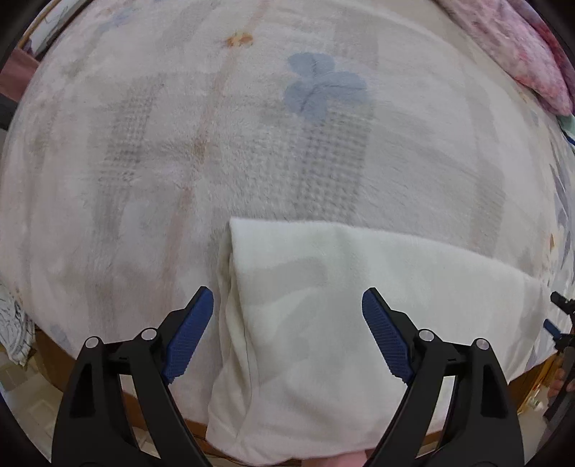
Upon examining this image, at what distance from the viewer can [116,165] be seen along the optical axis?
0.163 m

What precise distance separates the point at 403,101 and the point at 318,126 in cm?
9.6

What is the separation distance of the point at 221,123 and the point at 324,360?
0.214 m

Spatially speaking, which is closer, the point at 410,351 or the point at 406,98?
the point at 410,351

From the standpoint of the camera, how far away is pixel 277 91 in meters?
0.160

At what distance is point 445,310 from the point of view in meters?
0.170

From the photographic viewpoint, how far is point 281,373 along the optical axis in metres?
0.151

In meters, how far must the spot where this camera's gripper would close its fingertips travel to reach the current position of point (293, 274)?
0.030

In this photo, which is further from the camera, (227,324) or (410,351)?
(227,324)

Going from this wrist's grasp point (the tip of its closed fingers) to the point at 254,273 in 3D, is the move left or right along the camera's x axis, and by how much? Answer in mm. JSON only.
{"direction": "left", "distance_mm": 25}

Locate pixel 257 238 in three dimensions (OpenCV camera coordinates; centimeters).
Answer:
(-2.3, 0.5, 16.0)

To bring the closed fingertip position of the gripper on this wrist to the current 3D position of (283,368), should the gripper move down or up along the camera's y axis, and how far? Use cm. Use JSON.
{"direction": "down", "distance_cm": 7.4}

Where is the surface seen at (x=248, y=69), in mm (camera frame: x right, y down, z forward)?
(-37, -148, 160)

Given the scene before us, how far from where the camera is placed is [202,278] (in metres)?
0.172

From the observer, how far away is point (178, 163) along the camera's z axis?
167mm

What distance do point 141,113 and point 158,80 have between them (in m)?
0.041

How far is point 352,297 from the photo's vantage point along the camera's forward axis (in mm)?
162

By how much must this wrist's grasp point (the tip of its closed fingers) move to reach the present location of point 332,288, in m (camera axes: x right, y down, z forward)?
(0.033, 0.008, 0.032)

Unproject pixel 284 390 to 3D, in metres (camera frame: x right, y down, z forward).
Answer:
(-0.004, 0.132, 0.150)

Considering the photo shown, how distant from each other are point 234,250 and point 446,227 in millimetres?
198

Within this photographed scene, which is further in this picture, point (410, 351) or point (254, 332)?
point (254, 332)

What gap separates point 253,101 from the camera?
162mm

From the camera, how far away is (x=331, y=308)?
0.529 ft

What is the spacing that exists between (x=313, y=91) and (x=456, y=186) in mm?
167

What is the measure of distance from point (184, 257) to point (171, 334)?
10.8 centimetres
